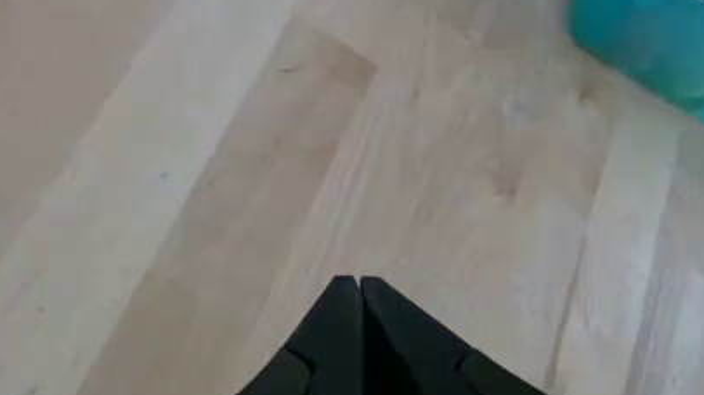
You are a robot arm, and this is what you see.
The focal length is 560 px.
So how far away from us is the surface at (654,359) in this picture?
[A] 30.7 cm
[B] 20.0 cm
[A]

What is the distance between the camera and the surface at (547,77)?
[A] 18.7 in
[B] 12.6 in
[B]

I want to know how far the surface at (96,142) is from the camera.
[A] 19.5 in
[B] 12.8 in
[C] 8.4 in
[C]

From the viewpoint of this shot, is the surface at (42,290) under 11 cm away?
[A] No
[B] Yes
[A]

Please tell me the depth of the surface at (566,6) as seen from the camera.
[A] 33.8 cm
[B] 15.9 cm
[A]

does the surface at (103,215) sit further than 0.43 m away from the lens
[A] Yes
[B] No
[B]

